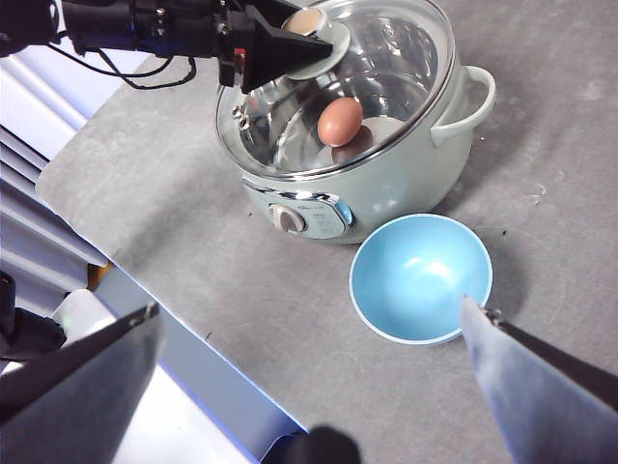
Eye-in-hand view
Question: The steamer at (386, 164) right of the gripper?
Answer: yes

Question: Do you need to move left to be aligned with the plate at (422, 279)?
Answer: no

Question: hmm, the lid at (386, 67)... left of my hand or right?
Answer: right

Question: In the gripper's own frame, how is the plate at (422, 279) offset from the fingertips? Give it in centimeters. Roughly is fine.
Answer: right: 10 cm; down: 12 cm; forward: 25 cm

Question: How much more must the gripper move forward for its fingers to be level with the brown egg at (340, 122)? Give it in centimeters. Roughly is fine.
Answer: 35 cm

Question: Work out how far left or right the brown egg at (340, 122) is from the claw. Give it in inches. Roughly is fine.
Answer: right: 1 in

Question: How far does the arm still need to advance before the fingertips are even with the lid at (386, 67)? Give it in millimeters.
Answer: 383 mm

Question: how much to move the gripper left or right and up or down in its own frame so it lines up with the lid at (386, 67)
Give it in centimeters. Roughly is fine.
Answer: right: 8 cm; up: 7 cm

